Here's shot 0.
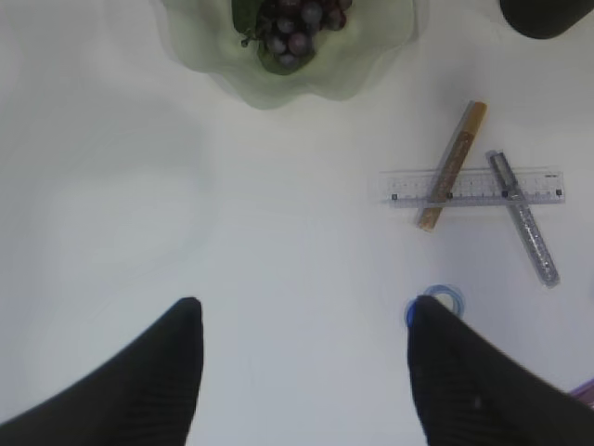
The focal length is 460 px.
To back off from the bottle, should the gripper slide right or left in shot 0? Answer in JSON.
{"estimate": "left"}
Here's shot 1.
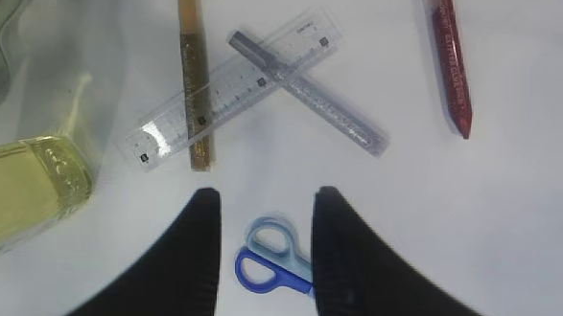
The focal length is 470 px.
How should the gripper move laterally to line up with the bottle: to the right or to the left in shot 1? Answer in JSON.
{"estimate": "left"}
